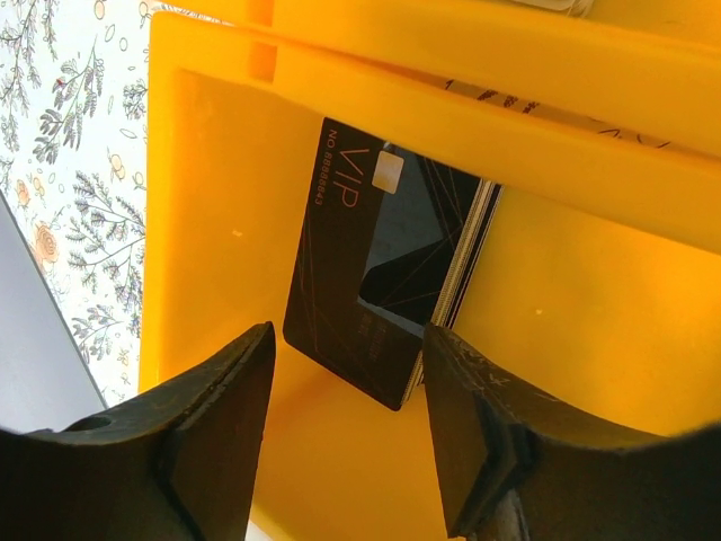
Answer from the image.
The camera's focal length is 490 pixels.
Say the depth of the spot at pixel [15, 118]. I'd estimate 31.0 cm.
What's the depth to the spot at pixel [0, 68]? 30.2 cm, roughly.
which one is more distant the spot at pixel [194, 340] or the spot at pixel [232, 477] The spot at pixel [194, 340] is the more distant one.
What's the distance to the spot at pixel [534, 424] from the camera position? Estimated at 7.2 cm.
Length of the straight line joining the spot at pixel [536, 134] and the spot at pixel [0, 68]? Somewhere around 36.1 cm.
What is the distance between the camera and the spot at pixel [536, 134]? Roughly 6.7 cm.
Determine whether the spot at pixel [156, 249] is positioned at a distance of less than 30 cm from the camera. (Y/N) Y
